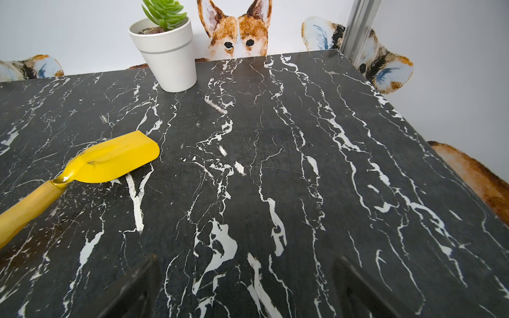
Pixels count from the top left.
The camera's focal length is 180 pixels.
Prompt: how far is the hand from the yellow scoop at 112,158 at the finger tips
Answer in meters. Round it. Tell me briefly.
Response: approx 0.19 m

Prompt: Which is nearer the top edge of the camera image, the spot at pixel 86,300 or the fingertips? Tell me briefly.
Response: The fingertips are nearer the top of the camera image than the spot at pixel 86,300.

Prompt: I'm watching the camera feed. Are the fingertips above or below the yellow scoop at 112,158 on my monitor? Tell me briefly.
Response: The fingertips appear below the yellow scoop at 112,158 in the 2D image.

